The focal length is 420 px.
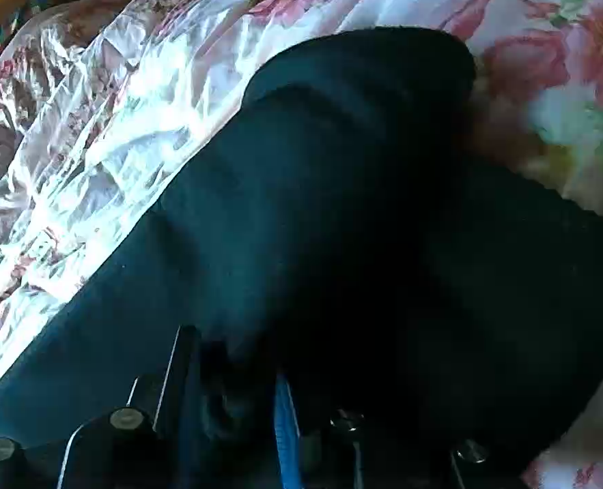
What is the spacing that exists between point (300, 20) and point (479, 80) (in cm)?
14.2

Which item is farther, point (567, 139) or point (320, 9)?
point (320, 9)

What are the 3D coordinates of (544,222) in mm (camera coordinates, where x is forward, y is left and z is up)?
(87, -58, 4)

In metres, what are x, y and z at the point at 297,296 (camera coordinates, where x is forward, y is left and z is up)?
(0.098, 0.001, -0.012)

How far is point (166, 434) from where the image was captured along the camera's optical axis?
73 mm

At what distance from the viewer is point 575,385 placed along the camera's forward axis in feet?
0.242

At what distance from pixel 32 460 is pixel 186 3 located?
1.776 ft

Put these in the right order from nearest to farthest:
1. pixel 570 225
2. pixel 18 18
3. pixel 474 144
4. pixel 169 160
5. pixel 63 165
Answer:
pixel 570 225 → pixel 474 144 → pixel 169 160 → pixel 63 165 → pixel 18 18

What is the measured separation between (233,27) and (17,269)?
37.3 cm

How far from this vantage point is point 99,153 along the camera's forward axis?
0.385 meters

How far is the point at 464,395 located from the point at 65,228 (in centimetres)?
38.4

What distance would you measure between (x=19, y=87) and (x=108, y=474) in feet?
4.725

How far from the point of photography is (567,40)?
3.46 inches

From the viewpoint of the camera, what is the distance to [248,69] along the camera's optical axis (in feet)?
0.831

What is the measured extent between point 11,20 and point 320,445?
1.778 meters

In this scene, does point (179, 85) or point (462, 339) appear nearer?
point (462, 339)

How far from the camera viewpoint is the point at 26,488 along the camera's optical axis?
2.18 inches

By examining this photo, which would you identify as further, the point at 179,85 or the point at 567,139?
the point at 179,85

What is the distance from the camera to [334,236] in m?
0.097

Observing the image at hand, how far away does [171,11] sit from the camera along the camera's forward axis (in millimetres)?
493

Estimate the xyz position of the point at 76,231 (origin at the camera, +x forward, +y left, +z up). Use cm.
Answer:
(34.8, 20.6, 1.1)

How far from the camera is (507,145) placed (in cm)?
9.8

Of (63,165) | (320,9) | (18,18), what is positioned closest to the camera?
(320,9)
